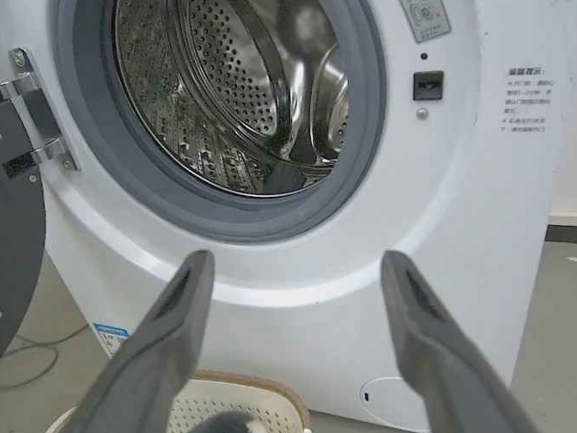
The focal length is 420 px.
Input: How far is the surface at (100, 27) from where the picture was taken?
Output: ~44.9 centimetres
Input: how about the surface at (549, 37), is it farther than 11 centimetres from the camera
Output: yes
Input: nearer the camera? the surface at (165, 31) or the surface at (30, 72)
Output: the surface at (30, 72)
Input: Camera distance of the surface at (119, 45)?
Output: ~48.7 centimetres
